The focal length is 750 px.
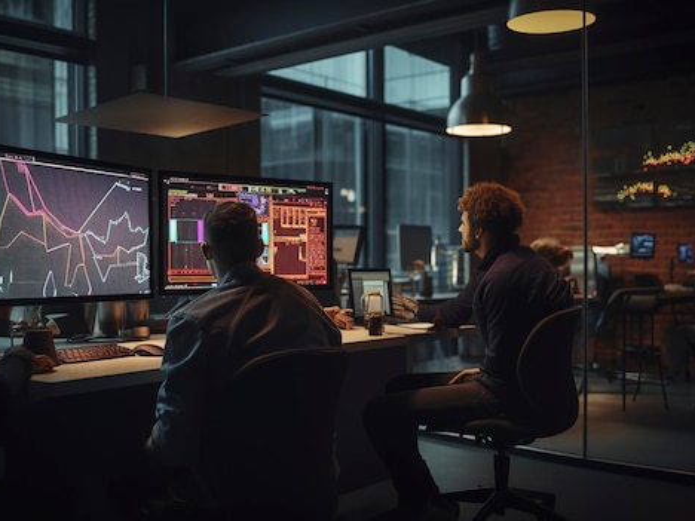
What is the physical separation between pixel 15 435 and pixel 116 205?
0.77m

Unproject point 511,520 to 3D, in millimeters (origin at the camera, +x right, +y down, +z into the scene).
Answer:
(655, 1041, 3055)

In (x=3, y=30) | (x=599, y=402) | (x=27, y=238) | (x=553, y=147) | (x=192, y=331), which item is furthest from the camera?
(x=553, y=147)

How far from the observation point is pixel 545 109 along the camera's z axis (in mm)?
6665

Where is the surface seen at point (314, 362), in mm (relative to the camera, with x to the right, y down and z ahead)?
(-66, 202, 1482)

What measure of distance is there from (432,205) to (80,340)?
198 inches

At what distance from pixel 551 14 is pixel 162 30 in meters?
2.61

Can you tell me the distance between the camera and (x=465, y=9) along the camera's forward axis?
414 cm

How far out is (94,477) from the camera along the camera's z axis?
2340mm

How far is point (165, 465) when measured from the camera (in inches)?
63.8

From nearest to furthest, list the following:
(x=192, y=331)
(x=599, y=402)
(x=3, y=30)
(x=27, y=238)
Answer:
(x=192, y=331) < (x=27, y=238) < (x=3, y=30) < (x=599, y=402)

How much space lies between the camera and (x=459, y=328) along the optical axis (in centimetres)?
300

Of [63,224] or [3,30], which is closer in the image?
[63,224]

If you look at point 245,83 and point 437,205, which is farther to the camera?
point 437,205

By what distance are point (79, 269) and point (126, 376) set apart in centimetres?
50

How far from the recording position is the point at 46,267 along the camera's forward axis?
2064mm

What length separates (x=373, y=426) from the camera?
2.56m

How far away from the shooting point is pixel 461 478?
3.67 metres

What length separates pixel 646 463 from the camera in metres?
3.92

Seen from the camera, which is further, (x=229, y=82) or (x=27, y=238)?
(x=229, y=82)

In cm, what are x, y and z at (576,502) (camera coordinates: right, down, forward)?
(100, 106, 335)

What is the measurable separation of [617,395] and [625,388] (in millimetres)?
87

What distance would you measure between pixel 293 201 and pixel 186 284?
552 mm
